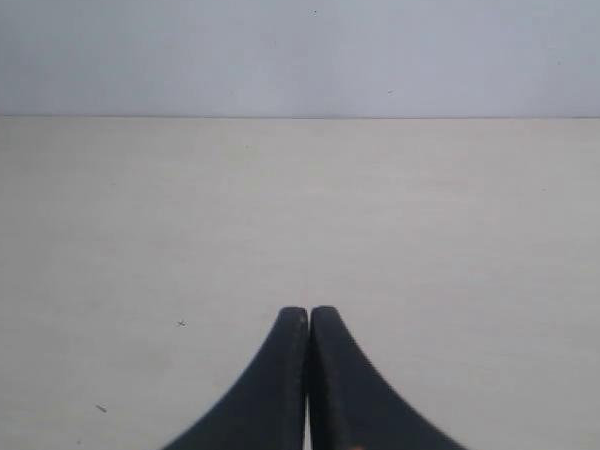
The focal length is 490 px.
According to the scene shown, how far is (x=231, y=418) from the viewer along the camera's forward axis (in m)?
0.073

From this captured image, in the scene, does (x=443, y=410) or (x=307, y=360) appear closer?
(x=307, y=360)

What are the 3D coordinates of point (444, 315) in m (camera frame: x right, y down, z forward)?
(0.142, 0.089, 0.487)

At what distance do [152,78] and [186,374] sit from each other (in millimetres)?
504

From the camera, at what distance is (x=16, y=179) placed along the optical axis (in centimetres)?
79.1

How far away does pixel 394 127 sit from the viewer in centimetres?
71.5

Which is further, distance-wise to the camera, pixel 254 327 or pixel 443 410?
pixel 254 327

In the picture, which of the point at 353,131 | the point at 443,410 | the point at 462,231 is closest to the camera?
the point at 443,410

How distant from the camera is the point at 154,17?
707mm

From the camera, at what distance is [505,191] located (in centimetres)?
58.8

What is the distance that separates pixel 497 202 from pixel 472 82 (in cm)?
18.2

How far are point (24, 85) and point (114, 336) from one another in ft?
1.917

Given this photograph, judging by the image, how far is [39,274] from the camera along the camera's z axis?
24.74 inches

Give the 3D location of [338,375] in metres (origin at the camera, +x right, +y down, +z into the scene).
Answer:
(0.007, 0.026, 0.086)

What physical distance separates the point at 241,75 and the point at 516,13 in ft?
1.262

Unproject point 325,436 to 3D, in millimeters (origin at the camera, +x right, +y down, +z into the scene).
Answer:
(4, 34, 82)

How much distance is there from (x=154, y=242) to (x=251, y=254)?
13.6 cm

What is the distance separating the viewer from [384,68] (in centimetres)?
67.3

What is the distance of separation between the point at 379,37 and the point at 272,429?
64.2 cm

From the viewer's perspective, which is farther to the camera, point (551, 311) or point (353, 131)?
point (353, 131)

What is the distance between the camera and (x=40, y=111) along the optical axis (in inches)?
36.61

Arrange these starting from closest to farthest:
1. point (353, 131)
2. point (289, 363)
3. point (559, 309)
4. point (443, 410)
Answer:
point (289, 363) < point (443, 410) < point (559, 309) < point (353, 131)

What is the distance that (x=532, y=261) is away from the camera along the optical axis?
512 millimetres
